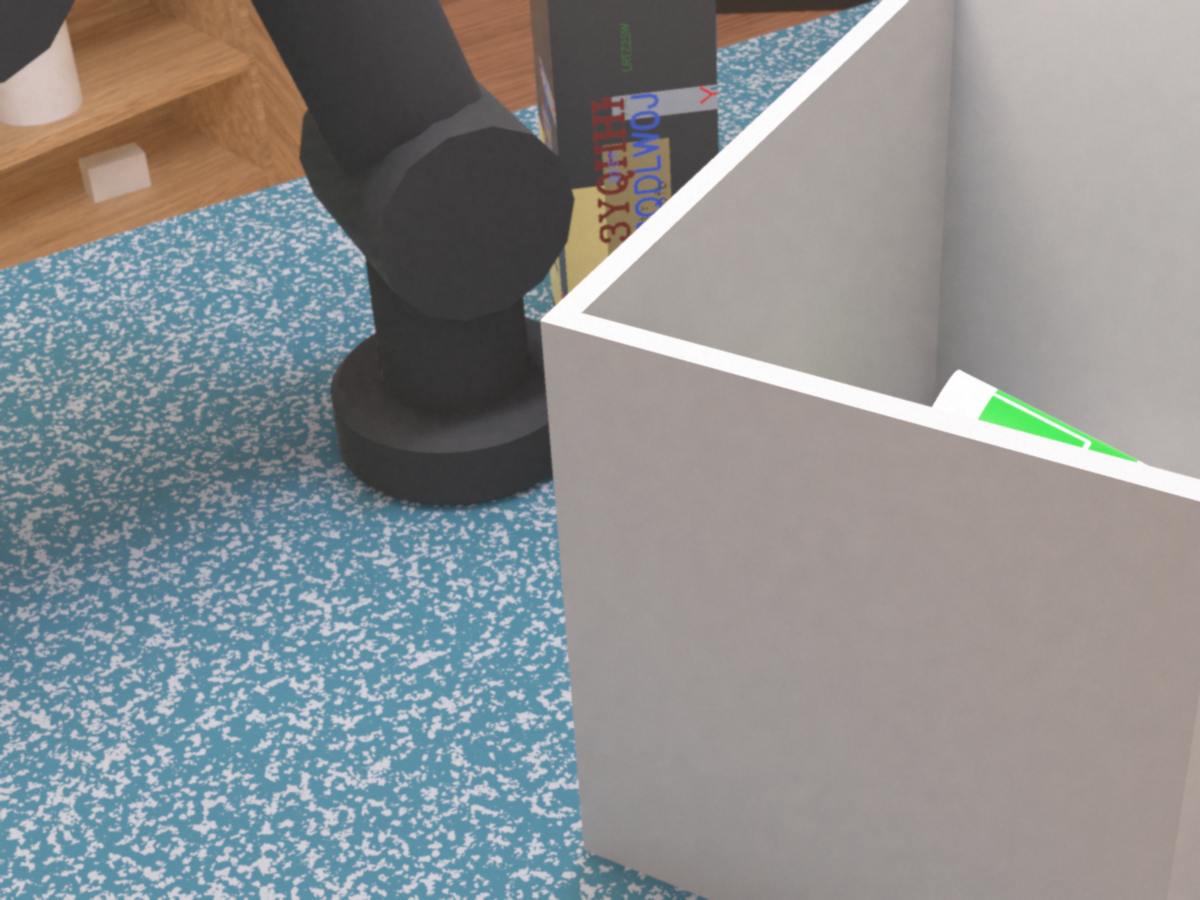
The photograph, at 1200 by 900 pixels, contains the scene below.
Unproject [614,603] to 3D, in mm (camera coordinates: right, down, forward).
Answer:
(5, 48, 651)

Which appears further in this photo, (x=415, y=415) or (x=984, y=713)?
(x=415, y=415)

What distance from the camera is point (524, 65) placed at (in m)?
3.075

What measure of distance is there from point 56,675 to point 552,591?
0.199m

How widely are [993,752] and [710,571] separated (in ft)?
0.320

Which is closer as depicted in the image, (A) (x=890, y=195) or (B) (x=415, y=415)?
(A) (x=890, y=195)

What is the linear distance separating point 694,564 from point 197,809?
240 millimetres

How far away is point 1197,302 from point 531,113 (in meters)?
0.477

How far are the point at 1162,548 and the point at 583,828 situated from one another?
10.47 inches

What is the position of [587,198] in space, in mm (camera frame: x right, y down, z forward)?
(-5, -109, 905)

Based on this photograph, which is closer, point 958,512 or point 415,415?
point 958,512

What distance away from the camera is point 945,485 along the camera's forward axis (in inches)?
21.91

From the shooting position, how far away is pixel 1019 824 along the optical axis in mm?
612

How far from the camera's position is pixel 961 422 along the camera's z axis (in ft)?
1.803

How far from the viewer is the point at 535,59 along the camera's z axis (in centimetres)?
93.6

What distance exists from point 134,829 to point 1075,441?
0.360 metres

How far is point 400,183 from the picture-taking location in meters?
0.799

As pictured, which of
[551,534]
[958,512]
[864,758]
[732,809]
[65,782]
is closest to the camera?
[958,512]

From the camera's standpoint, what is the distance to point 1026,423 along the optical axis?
707 mm

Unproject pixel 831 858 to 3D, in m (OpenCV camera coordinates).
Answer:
(0.074, 0.130, 0.664)

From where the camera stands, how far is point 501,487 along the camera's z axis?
2.917 feet

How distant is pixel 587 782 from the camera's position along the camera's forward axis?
2.323 feet

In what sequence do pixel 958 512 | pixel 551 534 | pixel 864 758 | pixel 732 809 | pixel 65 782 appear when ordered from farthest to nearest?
pixel 551 534 > pixel 65 782 > pixel 732 809 > pixel 864 758 > pixel 958 512
